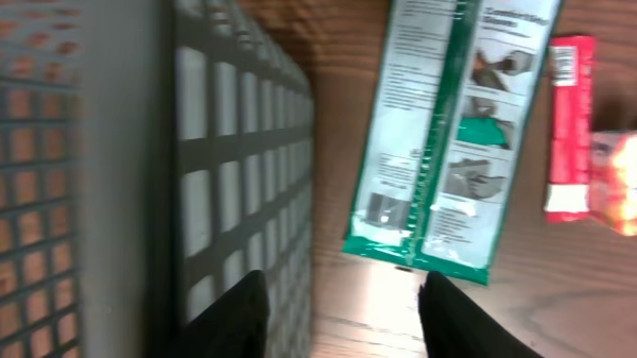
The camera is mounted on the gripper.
Looking down the gripper's axis, how far ahead of the tips is the red packet at <572, 49>?
Options: 46.6 cm | 5.2 cm | 22.4 cm | 10.8 cm
Answer:
22.4 cm
How far should you strafe to line up with the red packet at <572, 49>?
Options: left by 19.1 cm | right by 19.1 cm
Answer:
right by 19.1 cm
For the tool to point directly at the red packet at <572, 49>, does it move up or down in the camera picture?
Options: up | down
Answer:
up
